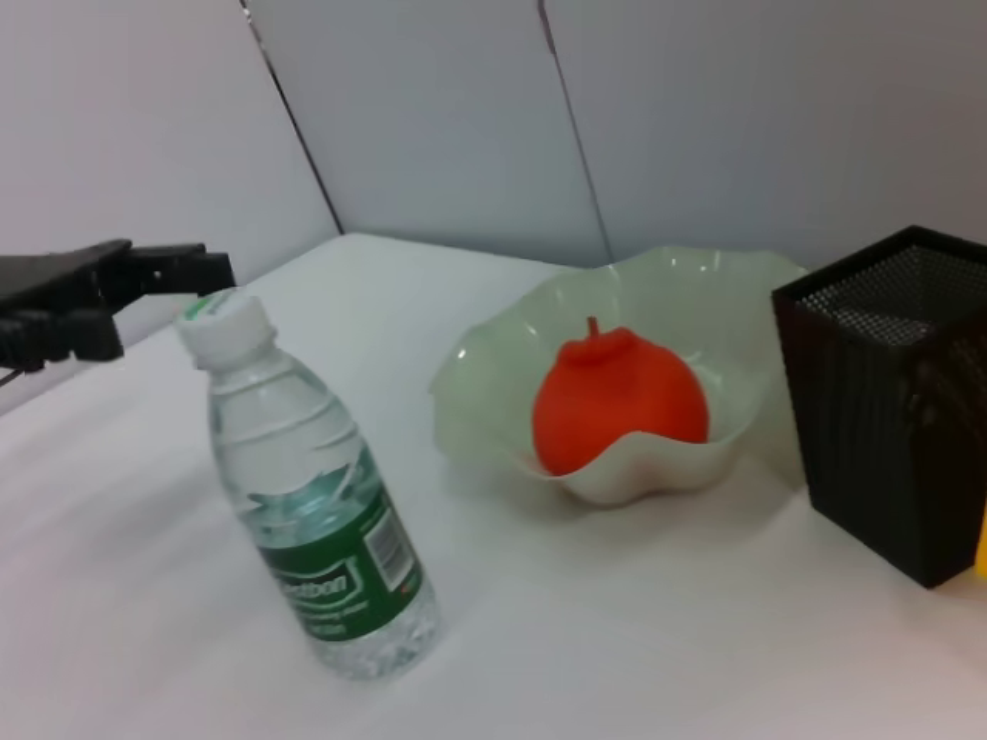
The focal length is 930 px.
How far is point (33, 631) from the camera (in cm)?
53.1
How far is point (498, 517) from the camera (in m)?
0.490
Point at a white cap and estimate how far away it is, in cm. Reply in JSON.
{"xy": [224, 324], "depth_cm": 34.9}
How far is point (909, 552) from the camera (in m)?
0.365
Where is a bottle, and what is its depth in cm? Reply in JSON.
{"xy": [303, 484], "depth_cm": 36.8}
